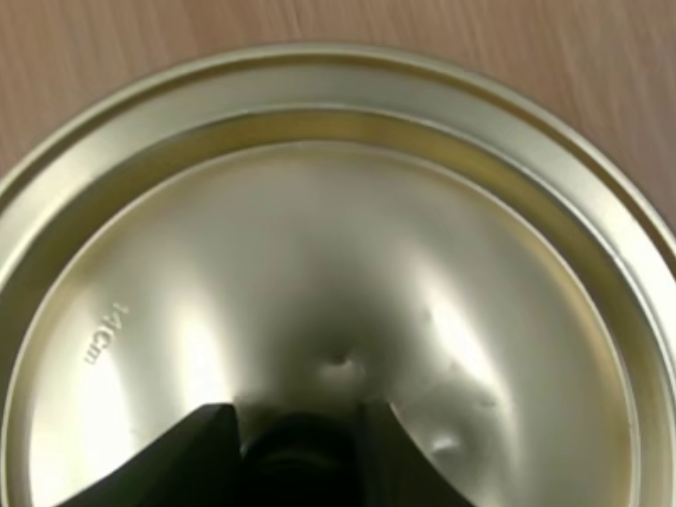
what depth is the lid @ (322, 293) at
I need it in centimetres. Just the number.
14.4
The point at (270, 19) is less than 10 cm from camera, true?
nope
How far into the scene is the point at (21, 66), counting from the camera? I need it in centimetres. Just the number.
23.4
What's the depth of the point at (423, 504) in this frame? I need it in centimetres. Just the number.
7.9
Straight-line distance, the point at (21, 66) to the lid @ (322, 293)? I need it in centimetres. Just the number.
15.9
